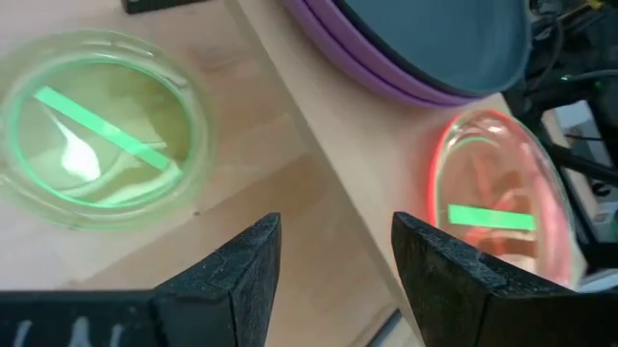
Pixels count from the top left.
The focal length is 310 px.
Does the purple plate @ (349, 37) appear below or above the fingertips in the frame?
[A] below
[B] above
B
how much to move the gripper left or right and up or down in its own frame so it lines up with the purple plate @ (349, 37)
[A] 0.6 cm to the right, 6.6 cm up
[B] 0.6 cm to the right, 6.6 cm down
A
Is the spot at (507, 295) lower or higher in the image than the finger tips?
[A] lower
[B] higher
A
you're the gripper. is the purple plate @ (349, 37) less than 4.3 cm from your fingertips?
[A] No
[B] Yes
A
